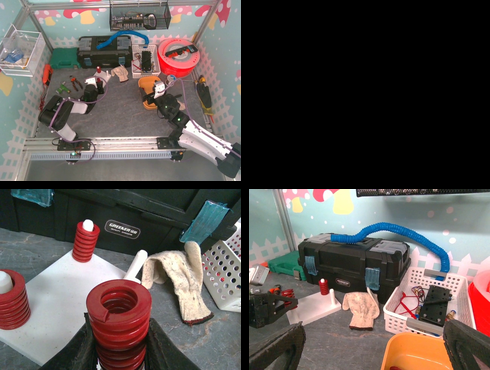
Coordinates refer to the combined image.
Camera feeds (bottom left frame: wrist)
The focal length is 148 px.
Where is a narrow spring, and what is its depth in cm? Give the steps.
Pixel: (85, 241)
Endpoints: (74, 239), (96, 243)
Span in the image = sqrt((96 - 74)^2 + (243 - 239)^2) = 22 px
Real span ≈ 3.0 cm
Distance from the camera = focal length * real span / span in the image = 148 * 3.0 / 22 = 20.2 cm
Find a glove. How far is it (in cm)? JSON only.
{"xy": [180, 283], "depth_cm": 22.8}
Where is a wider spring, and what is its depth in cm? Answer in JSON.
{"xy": [11, 298], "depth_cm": 10.5}
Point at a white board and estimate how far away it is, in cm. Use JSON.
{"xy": [64, 302], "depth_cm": 17.3}
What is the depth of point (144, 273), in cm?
24.2
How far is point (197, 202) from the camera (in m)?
0.212
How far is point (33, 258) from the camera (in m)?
0.215
